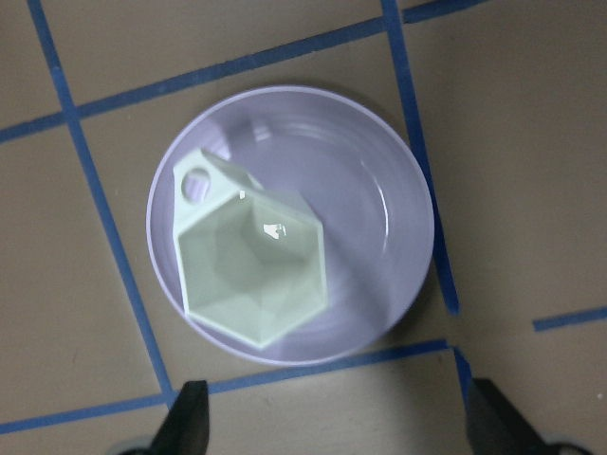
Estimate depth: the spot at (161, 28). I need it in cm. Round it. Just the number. 30
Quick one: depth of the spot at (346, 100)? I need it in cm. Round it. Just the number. 28
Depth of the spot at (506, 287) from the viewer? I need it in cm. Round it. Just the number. 32
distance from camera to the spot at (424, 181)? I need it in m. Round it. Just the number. 0.29
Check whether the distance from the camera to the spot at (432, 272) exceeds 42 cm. No.
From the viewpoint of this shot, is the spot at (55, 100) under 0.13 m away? No.
